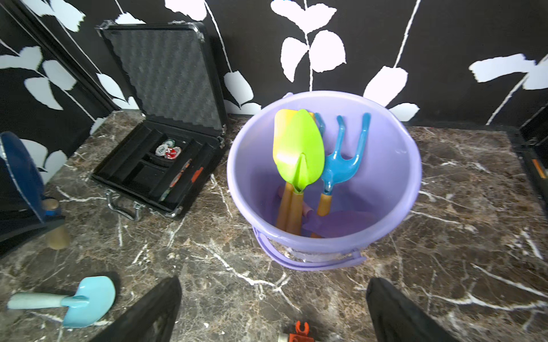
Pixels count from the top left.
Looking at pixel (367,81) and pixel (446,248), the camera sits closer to pixel (446,248).
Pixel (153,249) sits 38.4 cm from the camera.
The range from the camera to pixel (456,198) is 34.2 cm.
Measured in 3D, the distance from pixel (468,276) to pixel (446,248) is 3.9 cm.
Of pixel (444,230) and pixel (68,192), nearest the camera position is pixel (444,230).
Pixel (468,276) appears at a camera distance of 28.2 cm.
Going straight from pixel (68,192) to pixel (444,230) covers 85.5 cm.
